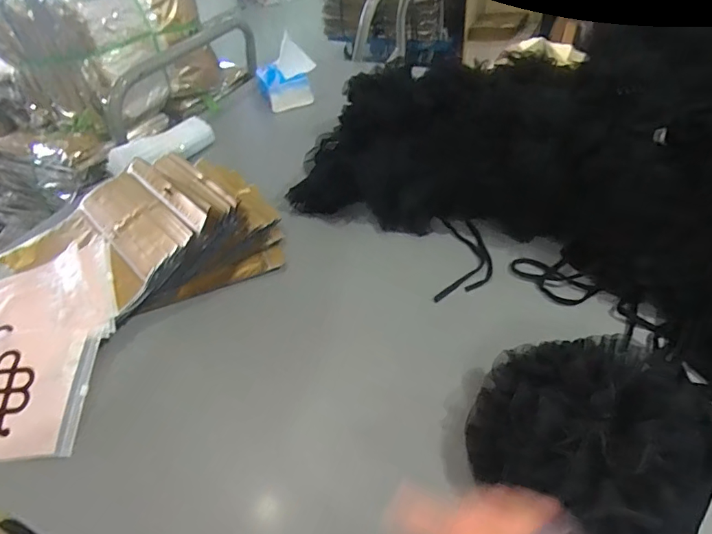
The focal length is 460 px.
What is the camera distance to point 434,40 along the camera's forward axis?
101.70 inches

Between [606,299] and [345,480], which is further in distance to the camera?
[606,299]

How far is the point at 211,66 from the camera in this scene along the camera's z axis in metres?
1.120

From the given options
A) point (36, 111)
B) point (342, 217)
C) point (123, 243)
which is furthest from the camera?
point (36, 111)

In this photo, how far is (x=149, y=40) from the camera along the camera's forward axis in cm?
95.9

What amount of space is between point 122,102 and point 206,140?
0.566ft

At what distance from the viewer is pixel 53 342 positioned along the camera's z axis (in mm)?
572

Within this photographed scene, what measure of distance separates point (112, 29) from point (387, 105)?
60.5 cm

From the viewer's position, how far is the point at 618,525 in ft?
1.212

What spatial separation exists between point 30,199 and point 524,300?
1.137 m

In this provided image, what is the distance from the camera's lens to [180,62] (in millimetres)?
1025

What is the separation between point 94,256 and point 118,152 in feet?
0.959

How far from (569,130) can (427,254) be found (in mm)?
245

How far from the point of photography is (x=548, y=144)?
0.617 m

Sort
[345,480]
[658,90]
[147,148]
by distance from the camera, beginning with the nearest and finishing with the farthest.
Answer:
[345,480] < [658,90] < [147,148]

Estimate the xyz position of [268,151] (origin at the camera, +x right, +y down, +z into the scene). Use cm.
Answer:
(-21.4, -28.4, 113.7)

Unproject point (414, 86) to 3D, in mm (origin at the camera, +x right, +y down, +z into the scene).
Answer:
(84, -259, 663)

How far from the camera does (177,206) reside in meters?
0.676

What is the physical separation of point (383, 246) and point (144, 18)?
2.368 feet

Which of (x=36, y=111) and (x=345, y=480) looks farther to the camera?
(x=36, y=111)

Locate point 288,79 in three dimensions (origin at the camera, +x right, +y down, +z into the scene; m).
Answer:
(-0.152, -0.419, 1.034)

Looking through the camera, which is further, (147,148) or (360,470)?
(147,148)

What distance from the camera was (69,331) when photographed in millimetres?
589
